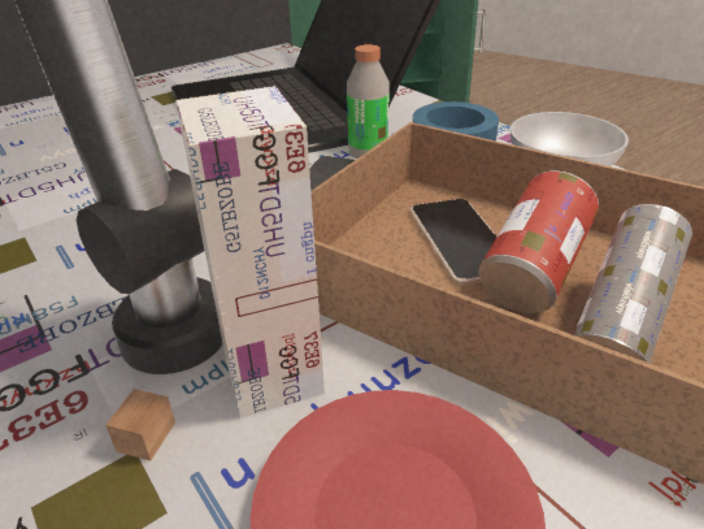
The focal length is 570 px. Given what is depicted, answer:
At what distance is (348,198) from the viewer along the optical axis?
0.59 metres

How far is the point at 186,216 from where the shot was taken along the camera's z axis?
15.96 inches

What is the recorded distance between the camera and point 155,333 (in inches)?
17.31

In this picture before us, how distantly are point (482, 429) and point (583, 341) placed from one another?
0.09 metres

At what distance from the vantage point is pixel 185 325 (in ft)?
1.46

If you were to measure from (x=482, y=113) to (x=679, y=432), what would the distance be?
48.8 centimetres

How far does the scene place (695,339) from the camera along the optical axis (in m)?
0.47

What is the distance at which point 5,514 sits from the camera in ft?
1.19

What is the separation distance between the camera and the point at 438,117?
2.537ft

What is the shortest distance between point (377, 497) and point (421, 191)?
389 mm

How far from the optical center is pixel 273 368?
40.1cm

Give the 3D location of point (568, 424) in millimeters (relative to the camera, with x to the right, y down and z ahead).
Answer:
(150, 110, 409)

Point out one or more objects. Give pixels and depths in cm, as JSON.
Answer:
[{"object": "block", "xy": [140, 424], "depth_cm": 38.2}, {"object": "can", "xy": [539, 242], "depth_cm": 46.3}, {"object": "bottle", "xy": [366, 102], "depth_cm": 70.0}, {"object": "box", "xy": [257, 241], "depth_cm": 33.8}]

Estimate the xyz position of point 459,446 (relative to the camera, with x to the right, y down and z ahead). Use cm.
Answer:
(7.0, 11.8, 38.5)
